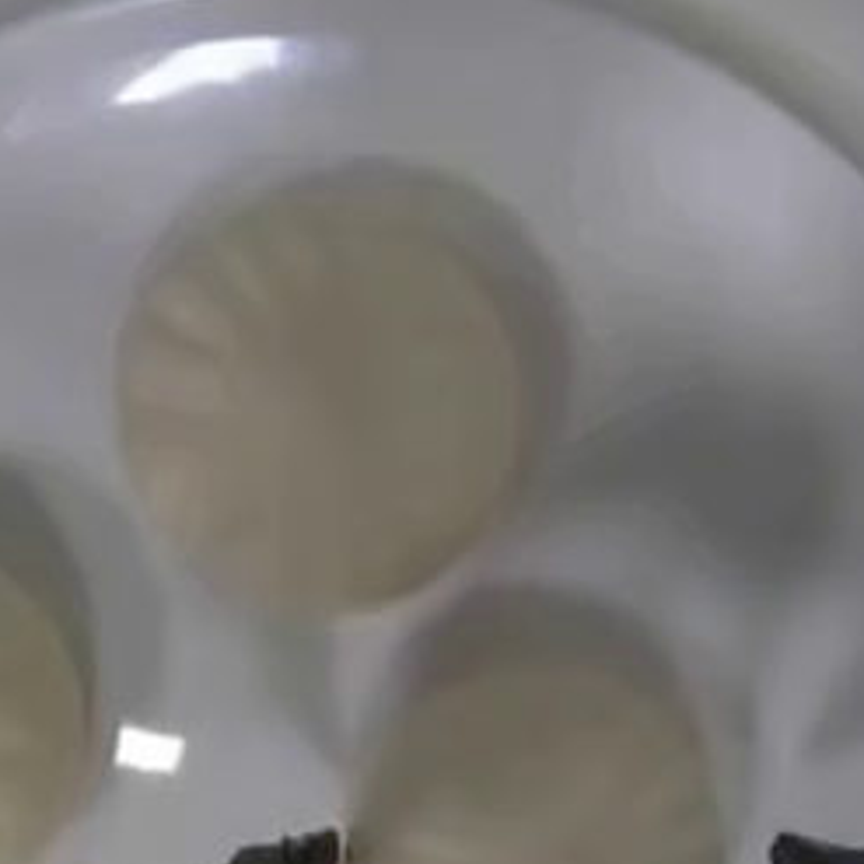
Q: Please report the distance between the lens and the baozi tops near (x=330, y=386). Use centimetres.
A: 23.7
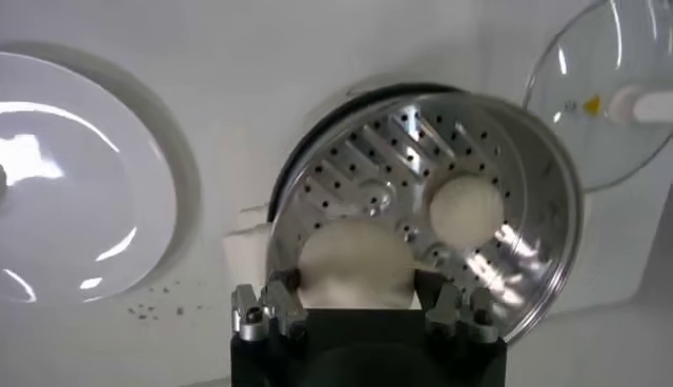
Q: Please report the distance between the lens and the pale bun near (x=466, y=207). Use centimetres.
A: 33.6
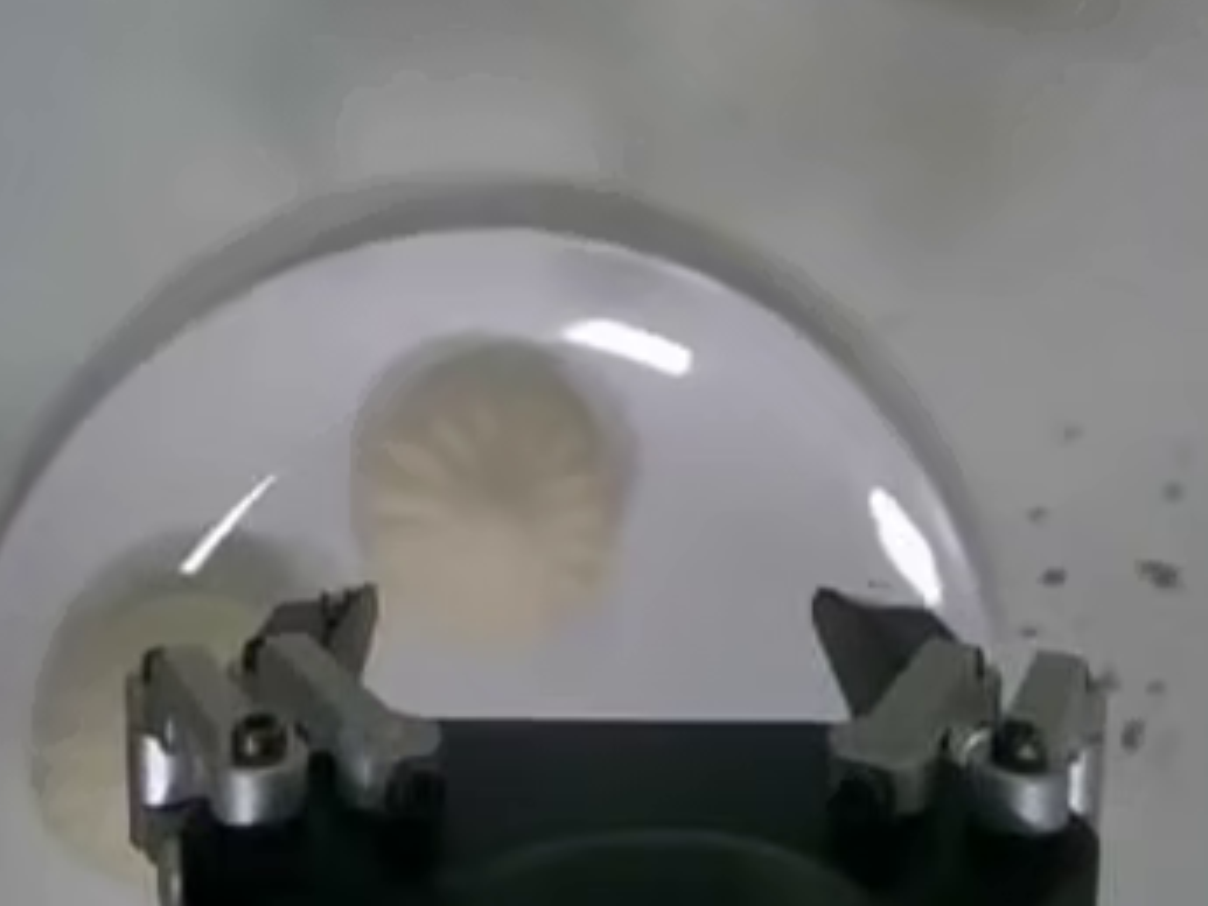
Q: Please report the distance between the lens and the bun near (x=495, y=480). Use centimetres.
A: 36.4
